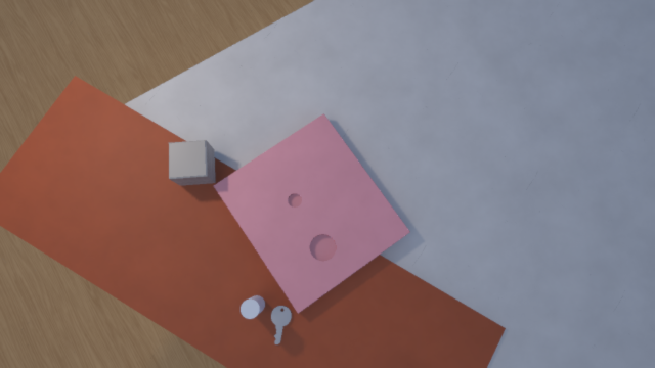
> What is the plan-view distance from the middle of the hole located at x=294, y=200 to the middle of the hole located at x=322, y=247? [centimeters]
6.8
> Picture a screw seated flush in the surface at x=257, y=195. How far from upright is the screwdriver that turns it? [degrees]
0
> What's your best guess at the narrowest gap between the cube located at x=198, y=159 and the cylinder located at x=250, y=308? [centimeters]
15.0
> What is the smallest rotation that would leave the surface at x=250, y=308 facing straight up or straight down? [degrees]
0
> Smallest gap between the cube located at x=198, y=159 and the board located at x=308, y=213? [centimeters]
0.5
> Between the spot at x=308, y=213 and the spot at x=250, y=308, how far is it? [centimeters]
13.1
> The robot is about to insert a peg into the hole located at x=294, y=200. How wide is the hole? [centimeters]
1.7
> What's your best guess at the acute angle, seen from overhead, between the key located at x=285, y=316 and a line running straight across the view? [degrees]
80
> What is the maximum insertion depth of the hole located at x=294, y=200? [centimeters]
0.5
